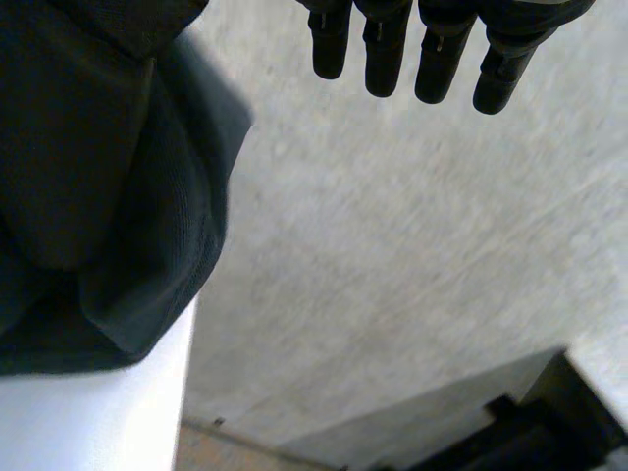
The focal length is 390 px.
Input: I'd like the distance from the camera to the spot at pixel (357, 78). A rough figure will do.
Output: 51 cm.
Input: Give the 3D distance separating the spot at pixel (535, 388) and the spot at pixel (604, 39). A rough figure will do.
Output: 91 cm.
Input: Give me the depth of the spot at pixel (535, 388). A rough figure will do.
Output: 106 cm.
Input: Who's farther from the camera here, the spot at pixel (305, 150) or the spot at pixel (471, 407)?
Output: The spot at pixel (471, 407).
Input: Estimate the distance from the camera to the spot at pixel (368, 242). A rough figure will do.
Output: 69 cm.
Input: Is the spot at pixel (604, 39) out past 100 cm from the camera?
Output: No.
